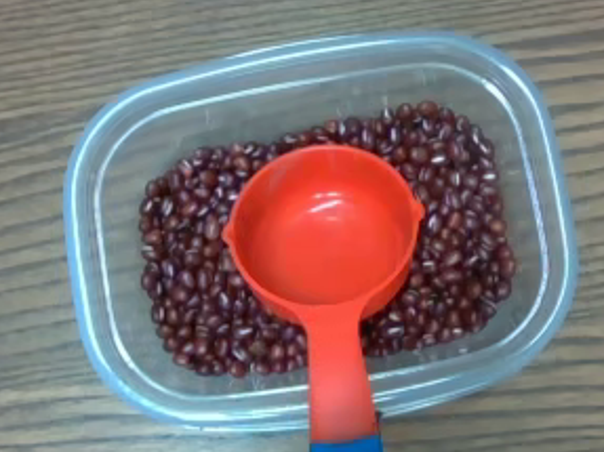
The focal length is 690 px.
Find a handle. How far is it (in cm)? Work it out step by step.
Pixel: (341, 385)
Edge pixels: (331, 307), (345, 443)
Span in pixels = sqrt((345 - 331)^2 + (443 - 307)^2) = 137 px
Actual span: about 4.2 cm
Depth = focal length * actual span / span in pixels = 690 * 4.2 / 137 = 21.2 cm
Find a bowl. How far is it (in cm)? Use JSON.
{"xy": [262, 93], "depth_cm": 22.9}
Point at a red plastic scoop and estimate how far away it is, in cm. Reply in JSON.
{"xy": [327, 215], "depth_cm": 25.4}
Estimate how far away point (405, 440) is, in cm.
27.8
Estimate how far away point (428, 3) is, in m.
0.294
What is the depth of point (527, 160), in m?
0.220
